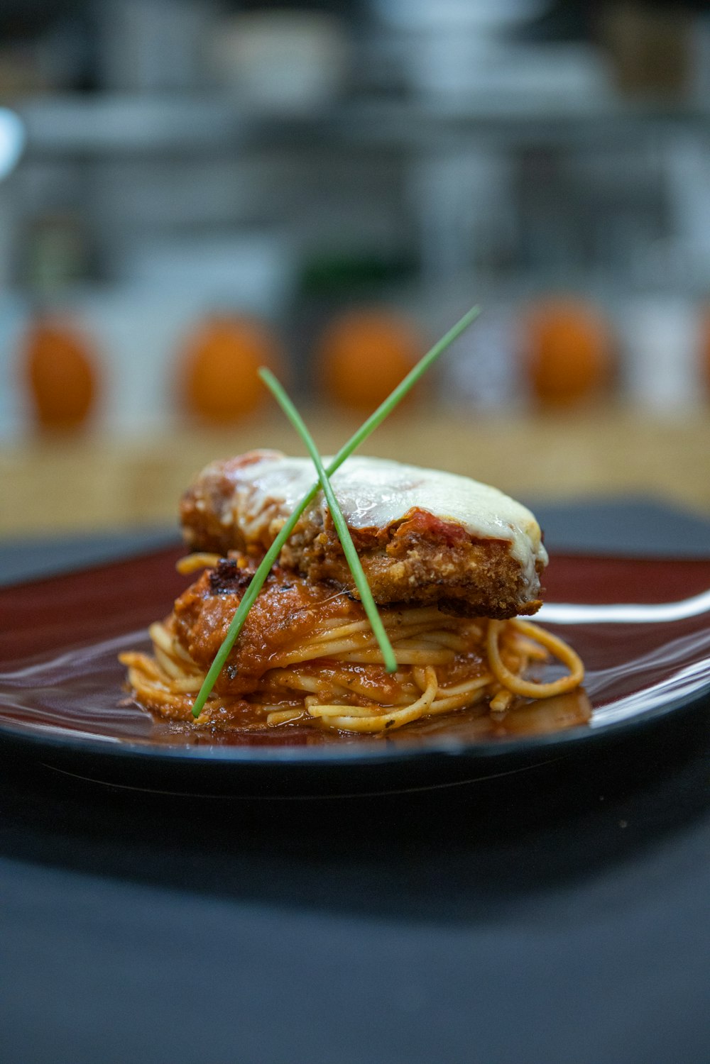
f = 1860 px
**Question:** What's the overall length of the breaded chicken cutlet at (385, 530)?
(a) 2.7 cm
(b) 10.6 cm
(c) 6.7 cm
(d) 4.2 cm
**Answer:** b

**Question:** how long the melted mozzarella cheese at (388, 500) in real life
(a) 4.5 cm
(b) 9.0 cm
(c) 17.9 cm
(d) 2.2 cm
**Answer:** b

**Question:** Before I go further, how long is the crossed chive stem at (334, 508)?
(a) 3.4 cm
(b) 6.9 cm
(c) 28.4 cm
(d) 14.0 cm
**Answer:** d

